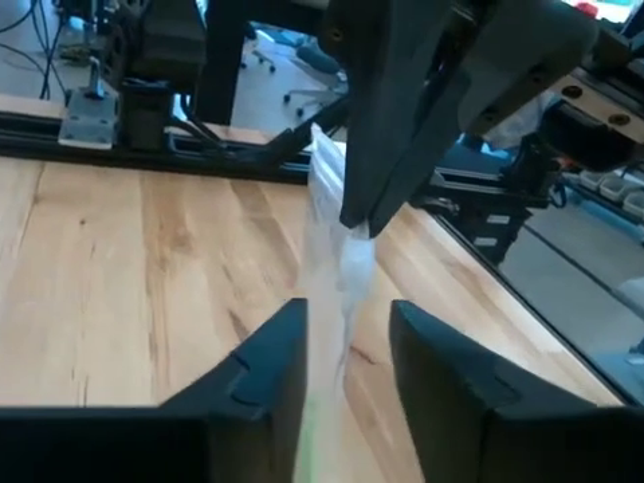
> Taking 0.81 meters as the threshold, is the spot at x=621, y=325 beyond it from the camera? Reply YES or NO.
YES
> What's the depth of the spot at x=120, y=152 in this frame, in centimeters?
Depth: 45 centimeters.
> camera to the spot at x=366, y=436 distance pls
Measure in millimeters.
263 millimeters.
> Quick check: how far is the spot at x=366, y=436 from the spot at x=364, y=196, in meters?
Just about 0.20 meters.
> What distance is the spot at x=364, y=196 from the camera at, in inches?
Close to 5 inches.
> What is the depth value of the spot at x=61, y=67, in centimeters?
I'd estimate 292 centimeters.
